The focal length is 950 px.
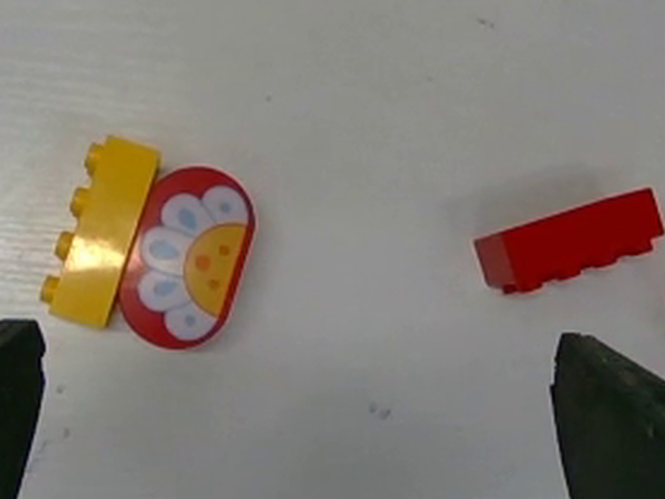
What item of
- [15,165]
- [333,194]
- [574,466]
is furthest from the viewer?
[333,194]

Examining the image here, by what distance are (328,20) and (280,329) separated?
0.398ft

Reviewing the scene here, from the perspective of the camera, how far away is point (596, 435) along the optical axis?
125mm

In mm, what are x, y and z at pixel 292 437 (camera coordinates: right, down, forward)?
(-15, 70, 354)

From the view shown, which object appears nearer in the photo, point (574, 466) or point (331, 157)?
point (574, 466)

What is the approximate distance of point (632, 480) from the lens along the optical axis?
110 millimetres

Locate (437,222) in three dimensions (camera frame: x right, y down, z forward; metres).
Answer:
(0.041, -0.010, 0.372)

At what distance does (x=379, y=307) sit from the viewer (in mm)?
365

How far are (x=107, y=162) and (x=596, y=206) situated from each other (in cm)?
17.8

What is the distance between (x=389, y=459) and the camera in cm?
36.1

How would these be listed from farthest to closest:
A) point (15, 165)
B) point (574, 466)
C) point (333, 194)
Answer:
point (333, 194)
point (15, 165)
point (574, 466)

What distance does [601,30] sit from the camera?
39.2cm

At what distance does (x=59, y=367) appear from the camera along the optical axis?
0.340 metres

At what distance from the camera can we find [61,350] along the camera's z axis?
0.340 metres

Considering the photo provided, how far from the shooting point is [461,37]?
1.247 feet

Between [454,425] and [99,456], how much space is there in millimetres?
134

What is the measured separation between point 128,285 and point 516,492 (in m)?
0.171

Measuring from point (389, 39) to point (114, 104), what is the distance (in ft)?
0.360

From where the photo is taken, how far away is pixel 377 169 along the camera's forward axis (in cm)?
36.9

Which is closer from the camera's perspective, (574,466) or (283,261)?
(574,466)

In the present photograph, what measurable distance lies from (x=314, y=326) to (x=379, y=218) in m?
0.049

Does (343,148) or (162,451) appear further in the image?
(343,148)

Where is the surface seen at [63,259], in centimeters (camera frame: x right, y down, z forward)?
(-9.1, 0.3, 32.0)
